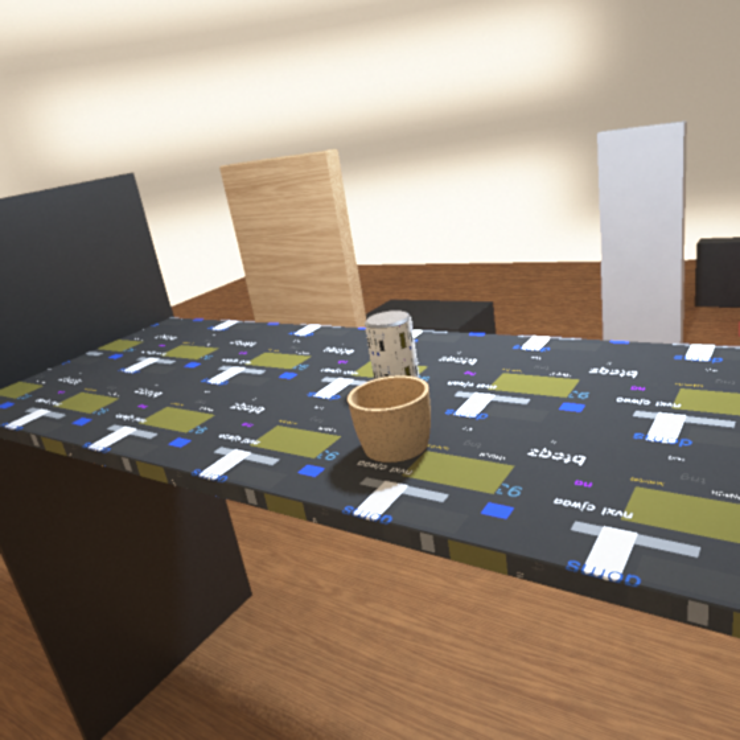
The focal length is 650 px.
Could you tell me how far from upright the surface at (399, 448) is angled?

12 deg

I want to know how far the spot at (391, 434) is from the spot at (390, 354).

236mm

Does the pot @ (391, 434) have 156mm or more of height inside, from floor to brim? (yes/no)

No

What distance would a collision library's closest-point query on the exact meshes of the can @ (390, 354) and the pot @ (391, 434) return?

132mm

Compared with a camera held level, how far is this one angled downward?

21 deg

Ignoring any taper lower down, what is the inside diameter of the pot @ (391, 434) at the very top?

97mm

